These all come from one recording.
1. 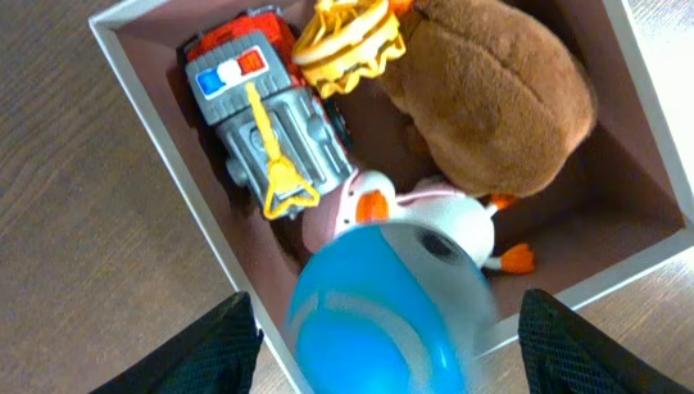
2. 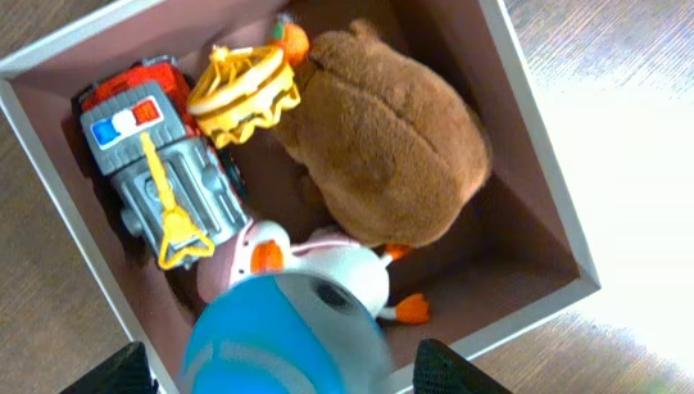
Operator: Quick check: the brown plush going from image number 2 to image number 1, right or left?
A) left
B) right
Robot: B) right
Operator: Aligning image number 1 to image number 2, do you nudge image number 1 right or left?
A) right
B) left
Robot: B) left
